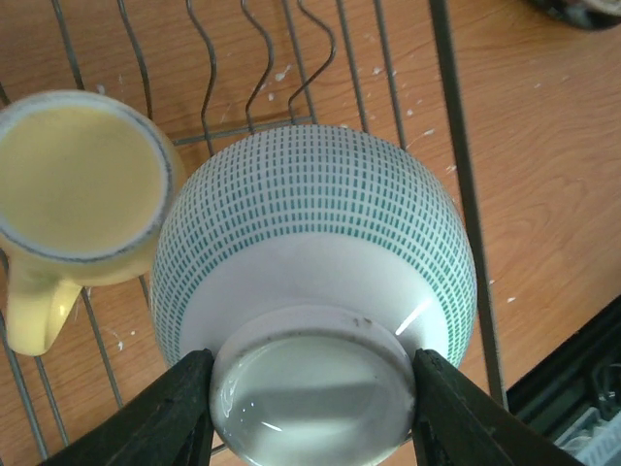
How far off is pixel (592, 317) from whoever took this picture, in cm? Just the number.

41.3

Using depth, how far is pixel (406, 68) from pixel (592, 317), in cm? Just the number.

34.1

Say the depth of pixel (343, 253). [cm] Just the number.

8.4

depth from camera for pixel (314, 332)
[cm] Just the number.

7.6

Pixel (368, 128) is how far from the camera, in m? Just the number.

0.297

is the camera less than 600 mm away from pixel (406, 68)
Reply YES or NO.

YES

